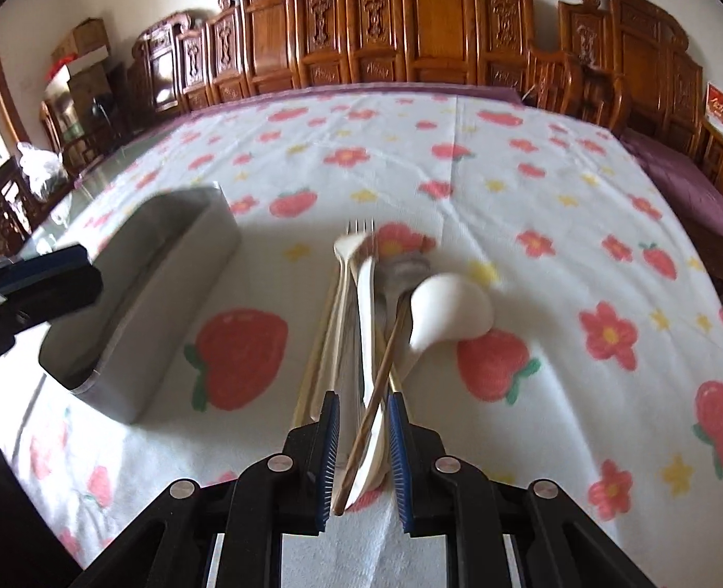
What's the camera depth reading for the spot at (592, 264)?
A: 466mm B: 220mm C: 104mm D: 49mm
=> B
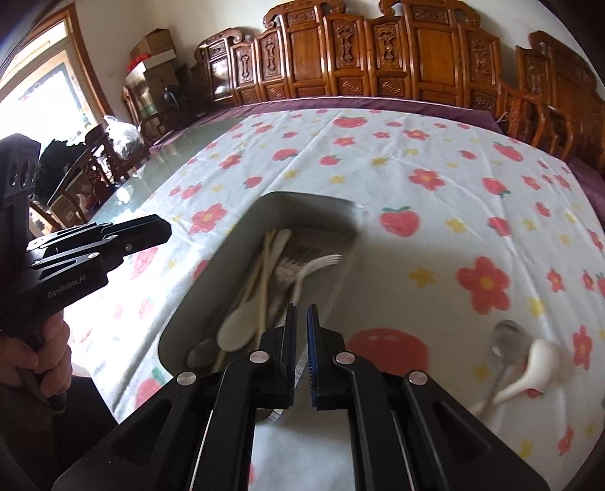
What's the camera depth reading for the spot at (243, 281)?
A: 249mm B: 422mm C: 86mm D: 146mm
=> A
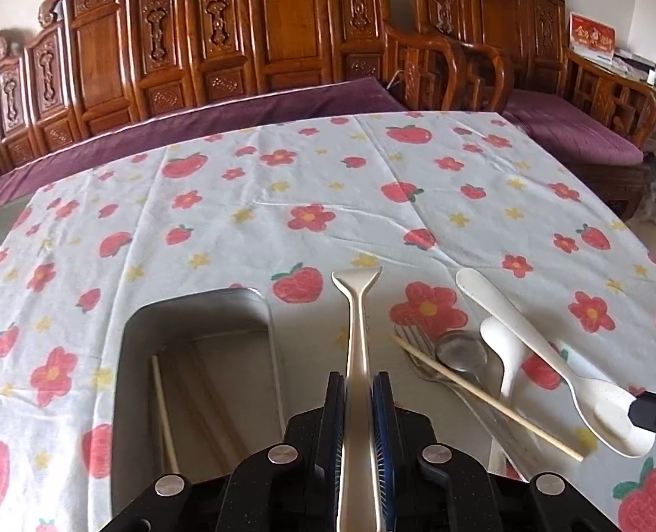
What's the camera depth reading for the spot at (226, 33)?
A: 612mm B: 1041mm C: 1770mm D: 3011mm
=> B
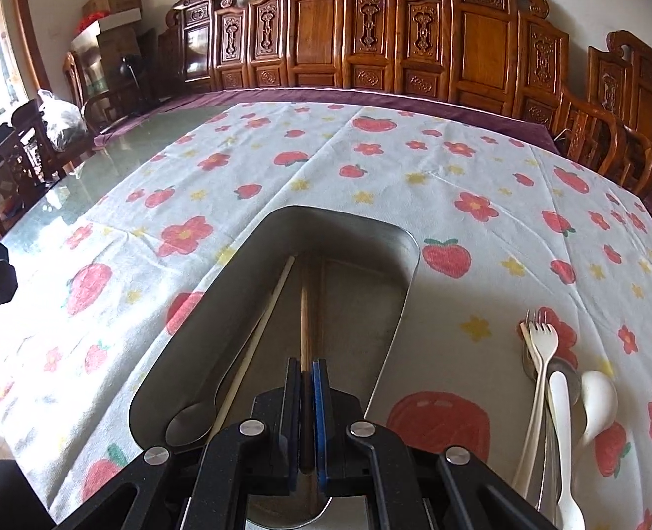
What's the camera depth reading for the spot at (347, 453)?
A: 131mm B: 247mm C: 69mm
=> C
